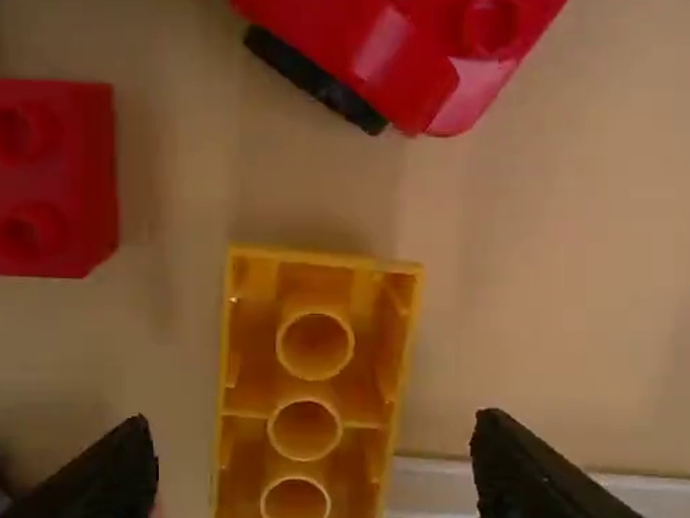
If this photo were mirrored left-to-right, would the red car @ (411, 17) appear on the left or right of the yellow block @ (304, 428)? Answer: Left
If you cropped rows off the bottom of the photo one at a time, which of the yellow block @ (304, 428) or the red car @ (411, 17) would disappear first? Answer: The yellow block
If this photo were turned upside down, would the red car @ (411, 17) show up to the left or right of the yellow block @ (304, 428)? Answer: Left
